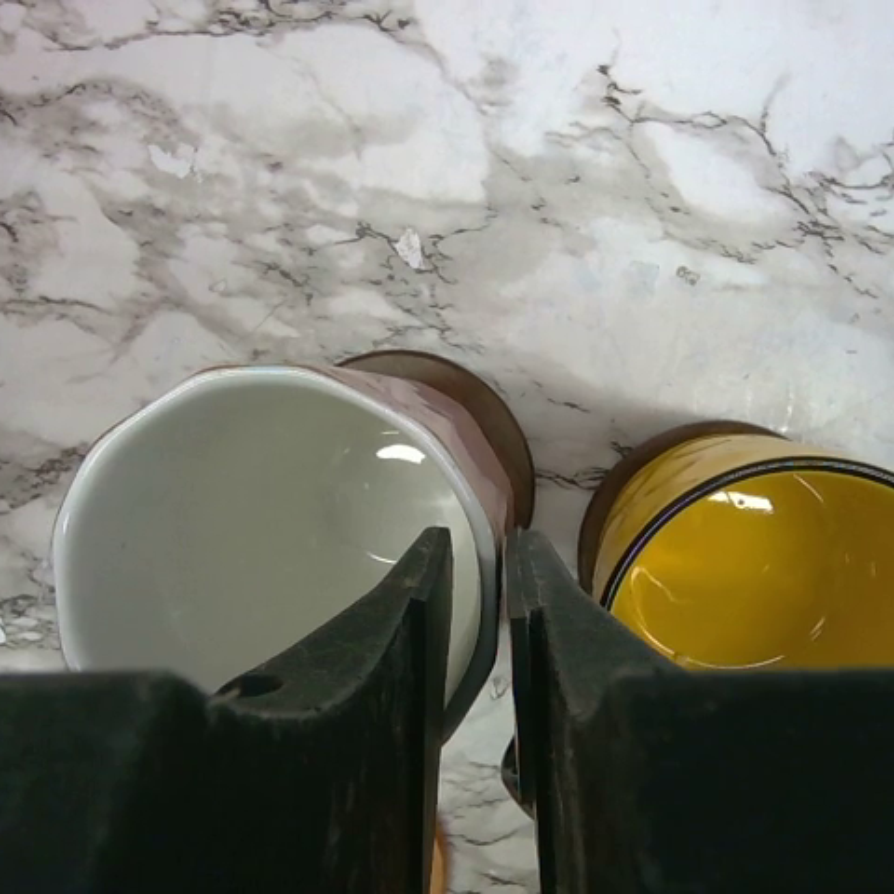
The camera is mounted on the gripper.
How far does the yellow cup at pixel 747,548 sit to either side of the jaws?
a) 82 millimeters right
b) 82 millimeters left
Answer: a) 82 millimeters right
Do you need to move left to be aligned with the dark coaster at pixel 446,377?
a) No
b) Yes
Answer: b) Yes
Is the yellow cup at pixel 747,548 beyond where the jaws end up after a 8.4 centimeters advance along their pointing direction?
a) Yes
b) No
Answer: b) No
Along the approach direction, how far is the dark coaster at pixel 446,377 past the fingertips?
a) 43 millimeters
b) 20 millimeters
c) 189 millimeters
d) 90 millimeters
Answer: d) 90 millimeters
